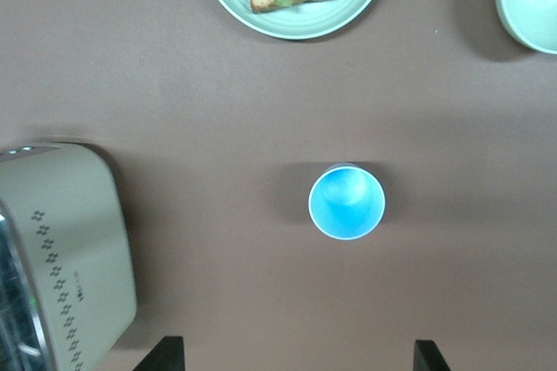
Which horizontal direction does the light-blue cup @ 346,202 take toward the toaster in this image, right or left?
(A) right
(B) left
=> (B)
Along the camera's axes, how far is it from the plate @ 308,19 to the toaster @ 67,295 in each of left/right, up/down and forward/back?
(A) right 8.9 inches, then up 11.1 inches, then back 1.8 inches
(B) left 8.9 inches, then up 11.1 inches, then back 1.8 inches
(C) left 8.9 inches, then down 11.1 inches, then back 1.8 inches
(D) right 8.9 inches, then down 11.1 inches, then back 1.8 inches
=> (C)
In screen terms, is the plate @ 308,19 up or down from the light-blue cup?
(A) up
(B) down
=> (A)
